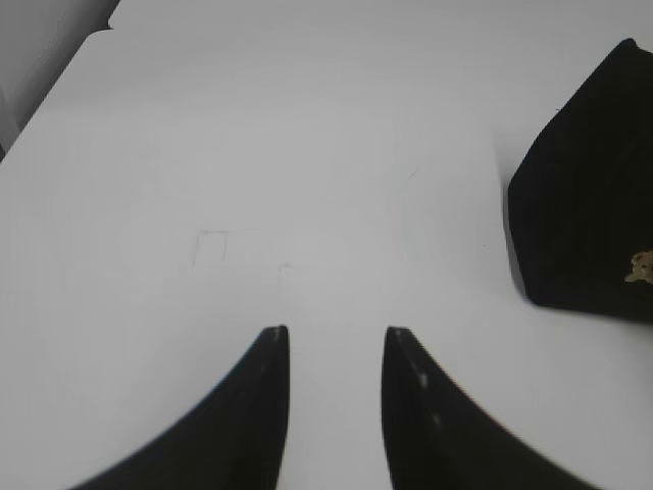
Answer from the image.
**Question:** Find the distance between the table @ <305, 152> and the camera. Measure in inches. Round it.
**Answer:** 17 inches

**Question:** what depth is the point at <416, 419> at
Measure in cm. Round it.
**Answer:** 8 centimetres

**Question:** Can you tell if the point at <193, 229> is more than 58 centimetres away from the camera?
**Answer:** Nope

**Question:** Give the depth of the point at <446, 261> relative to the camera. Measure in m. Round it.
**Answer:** 0.36 metres

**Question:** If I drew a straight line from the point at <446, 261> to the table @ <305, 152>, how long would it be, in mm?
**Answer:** 161 millimetres

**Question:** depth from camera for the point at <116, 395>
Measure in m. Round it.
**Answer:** 0.29 metres

